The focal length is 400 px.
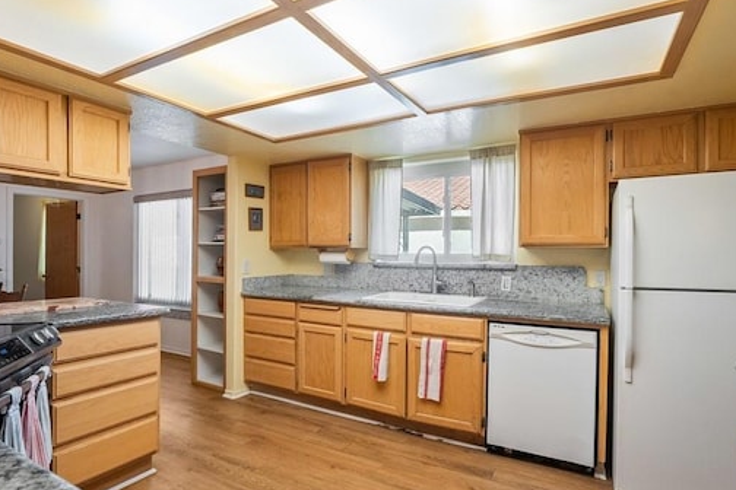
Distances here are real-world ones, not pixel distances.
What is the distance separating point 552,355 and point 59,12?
2.70 meters

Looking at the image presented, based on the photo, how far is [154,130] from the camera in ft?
8.90

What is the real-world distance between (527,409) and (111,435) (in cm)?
224

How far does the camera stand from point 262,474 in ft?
7.26

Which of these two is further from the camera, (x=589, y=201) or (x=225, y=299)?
(x=225, y=299)

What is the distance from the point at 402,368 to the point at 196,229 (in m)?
2.34

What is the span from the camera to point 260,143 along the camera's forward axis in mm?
3013

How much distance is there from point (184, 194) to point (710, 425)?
4.85m

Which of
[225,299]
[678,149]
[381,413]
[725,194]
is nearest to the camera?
[725,194]

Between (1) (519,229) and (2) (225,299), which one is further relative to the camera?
(2) (225,299)

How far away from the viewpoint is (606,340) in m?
2.15

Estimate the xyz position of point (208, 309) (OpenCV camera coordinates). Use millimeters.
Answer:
(-1516, 620, 3852)

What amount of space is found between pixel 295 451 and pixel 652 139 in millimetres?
2805

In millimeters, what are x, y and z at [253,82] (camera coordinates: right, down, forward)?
(-555, -794, 1957)

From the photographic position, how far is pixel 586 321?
2.16 metres

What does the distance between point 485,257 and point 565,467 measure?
1.42 m

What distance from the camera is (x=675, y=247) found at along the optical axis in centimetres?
181

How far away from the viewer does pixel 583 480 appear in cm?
214

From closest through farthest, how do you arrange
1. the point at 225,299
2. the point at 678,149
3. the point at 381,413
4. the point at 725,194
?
the point at 725,194
the point at 678,149
the point at 381,413
the point at 225,299

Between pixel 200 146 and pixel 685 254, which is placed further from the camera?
pixel 200 146

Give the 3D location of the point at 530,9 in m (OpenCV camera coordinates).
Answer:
(0.55, -0.79, 1.31)

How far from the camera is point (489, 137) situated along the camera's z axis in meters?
2.83

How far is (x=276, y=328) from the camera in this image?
3.30 meters
